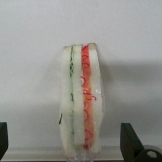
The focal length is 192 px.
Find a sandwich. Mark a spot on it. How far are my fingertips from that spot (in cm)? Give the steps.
Where the fingertips would meet: pixel (65, 125), depth: about 16.3 cm
Sandwich: pixel (81, 106), depth: about 22.0 cm
Forward = object depth - fingertip depth = 22.0 - 16.3 = 5.7 cm
Right of the fingertips: about 1.4 cm
Down from the fingertips: about -0.4 cm
Total distance = sqrt(forward^2 + right^2 + down^2) = sqrt(5.7^2 + 1.4^2 + (-0.4)^2) = 5.9 cm
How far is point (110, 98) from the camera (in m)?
0.299
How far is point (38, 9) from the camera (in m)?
0.276
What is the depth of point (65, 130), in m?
0.219
